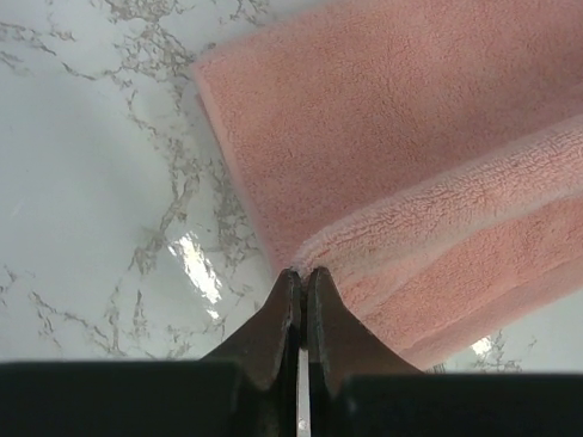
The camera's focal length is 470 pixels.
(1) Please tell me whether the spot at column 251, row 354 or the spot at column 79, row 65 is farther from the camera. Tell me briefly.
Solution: The spot at column 79, row 65 is further away.
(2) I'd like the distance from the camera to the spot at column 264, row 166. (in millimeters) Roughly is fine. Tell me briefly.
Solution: That's 239 millimeters.
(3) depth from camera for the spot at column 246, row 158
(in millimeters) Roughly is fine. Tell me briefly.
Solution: It's roughly 239 millimeters from the lens.
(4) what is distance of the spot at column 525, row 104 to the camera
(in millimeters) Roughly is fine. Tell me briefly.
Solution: It's 241 millimeters away.
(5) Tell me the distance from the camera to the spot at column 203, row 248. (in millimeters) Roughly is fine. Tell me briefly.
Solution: Approximately 250 millimeters.
